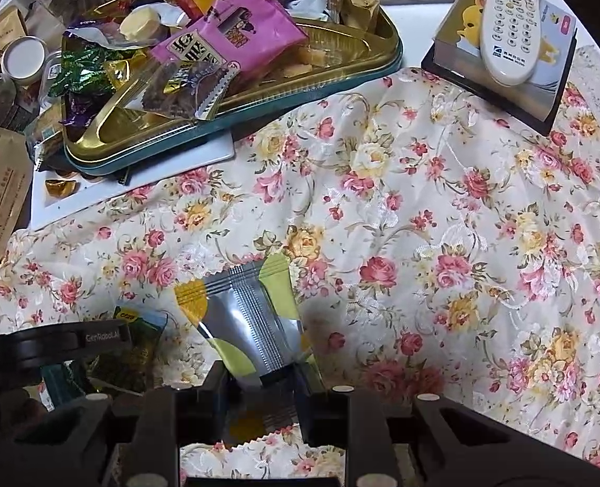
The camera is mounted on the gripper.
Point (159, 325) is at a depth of 30 cm.
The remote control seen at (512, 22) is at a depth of 25 cm.
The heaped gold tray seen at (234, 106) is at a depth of 29 cm.
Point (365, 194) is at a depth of 29 cm.
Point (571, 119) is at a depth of 28 cm.
